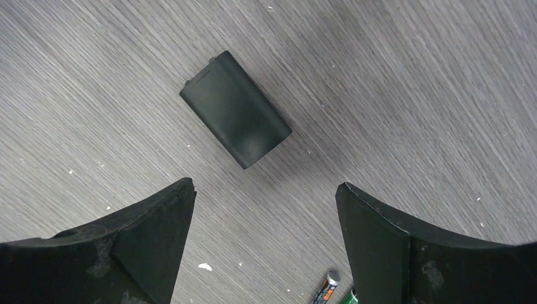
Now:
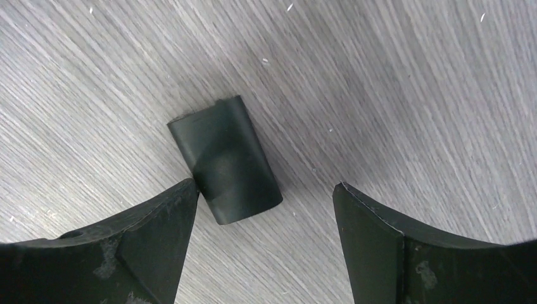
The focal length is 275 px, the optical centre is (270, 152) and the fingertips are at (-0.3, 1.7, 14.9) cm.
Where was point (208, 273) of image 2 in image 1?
[236, 219]
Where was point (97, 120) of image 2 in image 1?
[136, 74]
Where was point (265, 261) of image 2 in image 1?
[287, 204]
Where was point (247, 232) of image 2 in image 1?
[267, 173]
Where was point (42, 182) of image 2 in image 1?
[93, 135]
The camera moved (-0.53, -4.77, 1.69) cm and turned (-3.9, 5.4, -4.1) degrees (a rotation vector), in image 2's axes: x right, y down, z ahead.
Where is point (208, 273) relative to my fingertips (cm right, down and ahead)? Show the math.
Same point in image 1: (236, 219)
Lens distortion: small
With the camera's turn undone = (236, 219) rotated by (3.9, -5.4, 4.1) degrees = (206, 197)
Shift in y = 197 - 273 = -76 px
Pixels from centre = 197 - 152 = 45 px
Depth = (focal length × move down - pixels from centre × move ahead) / shift = (275 × (-4.77) - 45 × 1.69) / (-76) = (-1311.75 - 76.05) / (-76) = -1387.8 / (-76) = 18.3 cm
Right of the camera = (x - centre x) × depth / focal length = (208 - 270) × 18.3 / 275 = -4.1 cm
Down from the camera = (y - centre y) × depth / focal length = (273 - 152) × 18.3 / 275 = 8.1 cm
From the fingertips = (right, down, depth) - fingertips = (-4.1, 8.1, 18.3) - (-0.3, 1.7, 14.9) = (-3.8, 6.4, 3.4) cm
If I closed now, would that point be between the fingertips? no
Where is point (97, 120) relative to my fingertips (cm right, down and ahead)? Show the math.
Same point in image 1: (136, 74)
Lens distortion: small
With the camera's turn undone = (136, 74) rotated by (3.9, -5.4, 4.1) degrees = (106, 37)
Shift in y = 37 - 120 = -83 px
Pixels from centre = 37 - 152 = -115 px
Depth = (focal length × move down - pixels from centre × move ahead) / shift = (275 × (-4.77) - (-115) × 1.69) / (-83) = (-1311.75 - (-194.35)) / (-83) = -1117.4 / (-83) = 13.5 cm
Right of the camera = (x - centre x) × depth / focal length = (97 - 270) × 13.5 / 275 = -8.5 cm
Down from the camera = (y - centre y) × depth / focal length = (120 - 152) × 13.5 / 275 = -1.6 cm
From the fingertips = (right, down, depth) - fingertips = (-8.5, -1.6, 13.5) - (-0.3, 1.7, 14.9) = (-8.2, -3.3, -1.4) cm
If I closed now, would that point be between the fingertips? no
